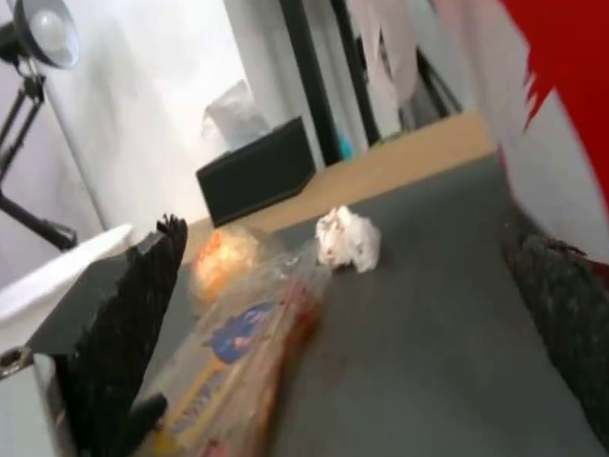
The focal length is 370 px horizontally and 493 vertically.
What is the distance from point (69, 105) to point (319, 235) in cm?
88.8

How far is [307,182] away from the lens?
75.1 centimetres

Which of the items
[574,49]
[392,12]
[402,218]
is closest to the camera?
[574,49]

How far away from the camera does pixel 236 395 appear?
20.4cm

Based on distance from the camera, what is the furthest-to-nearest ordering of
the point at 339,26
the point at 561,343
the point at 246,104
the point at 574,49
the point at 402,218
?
the point at 339,26
the point at 246,104
the point at 402,218
the point at 574,49
the point at 561,343

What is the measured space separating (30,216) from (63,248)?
93mm

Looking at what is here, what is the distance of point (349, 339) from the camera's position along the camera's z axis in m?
0.268

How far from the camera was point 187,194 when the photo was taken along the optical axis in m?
0.935

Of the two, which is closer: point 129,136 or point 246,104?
point 246,104

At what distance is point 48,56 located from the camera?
2.400ft

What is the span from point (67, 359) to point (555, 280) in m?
0.110

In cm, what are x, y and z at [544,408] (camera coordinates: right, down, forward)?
(10.7, 6.0, 16.3)

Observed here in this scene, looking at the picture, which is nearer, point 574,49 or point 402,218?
point 574,49

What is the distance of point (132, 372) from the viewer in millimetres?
87

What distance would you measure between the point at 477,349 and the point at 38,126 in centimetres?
111.9

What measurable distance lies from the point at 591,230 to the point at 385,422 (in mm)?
116

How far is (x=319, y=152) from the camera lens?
936 millimetres

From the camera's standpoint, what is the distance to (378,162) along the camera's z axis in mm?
638

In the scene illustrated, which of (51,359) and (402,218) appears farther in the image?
(402,218)

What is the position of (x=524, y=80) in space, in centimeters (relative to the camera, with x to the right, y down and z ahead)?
(8.4, -4.2, 14.0)

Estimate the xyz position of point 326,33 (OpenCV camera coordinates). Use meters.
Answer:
(0.075, -0.481, 1.227)

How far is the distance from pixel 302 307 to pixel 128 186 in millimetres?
840

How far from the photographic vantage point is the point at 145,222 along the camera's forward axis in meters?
0.996
